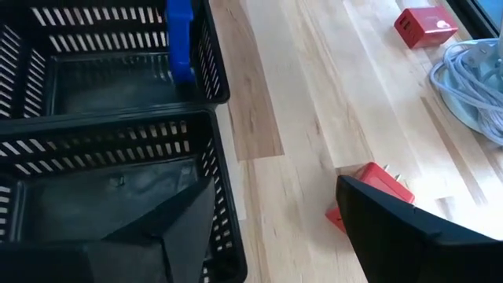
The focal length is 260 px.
Q: Tell me how to nudge the arm so it's aiming right at the red plug block at (425, 24).
A: right by 19.3 centimetres; up by 8.1 centimetres
Q: How far must the end effector move forward until its tips are level with the red plug block at (425, 24)?
A: about 24.0 centimetres
